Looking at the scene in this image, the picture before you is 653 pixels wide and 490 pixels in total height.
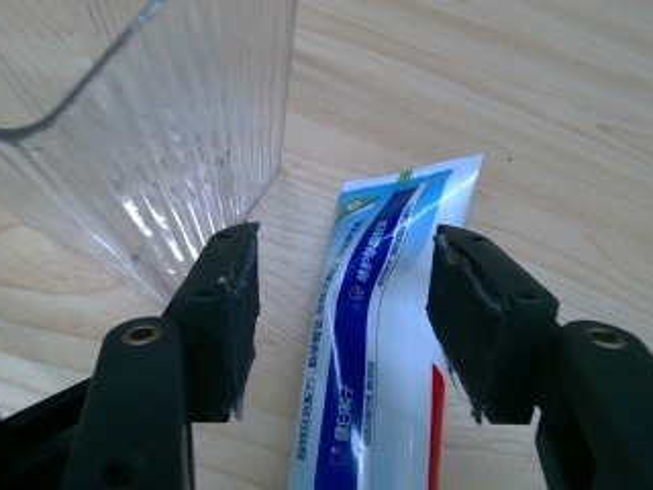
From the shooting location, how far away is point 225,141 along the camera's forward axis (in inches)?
4.77

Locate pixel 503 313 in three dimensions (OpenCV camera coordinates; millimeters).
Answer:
(29, 11, 74)

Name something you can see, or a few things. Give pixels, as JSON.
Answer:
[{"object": "clear ribbed plastic container", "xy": [131, 123]}]

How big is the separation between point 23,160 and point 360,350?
0.316ft

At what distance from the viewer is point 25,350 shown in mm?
149

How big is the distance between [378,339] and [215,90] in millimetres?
83

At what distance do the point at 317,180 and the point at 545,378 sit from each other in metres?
0.130

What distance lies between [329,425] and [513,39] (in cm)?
21.5

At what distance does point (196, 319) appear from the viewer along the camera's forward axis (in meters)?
0.073

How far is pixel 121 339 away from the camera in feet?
0.219

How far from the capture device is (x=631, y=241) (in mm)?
188

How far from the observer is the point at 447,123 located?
0.206 metres

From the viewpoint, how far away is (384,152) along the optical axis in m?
0.196

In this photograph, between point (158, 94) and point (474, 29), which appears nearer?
point (158, 94)

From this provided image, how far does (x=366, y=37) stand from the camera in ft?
0.736

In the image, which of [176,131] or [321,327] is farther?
[321,327]

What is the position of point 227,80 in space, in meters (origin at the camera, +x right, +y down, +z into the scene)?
(-0.024, -0.039, 0.104)

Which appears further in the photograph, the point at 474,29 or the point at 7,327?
the point at 474,29
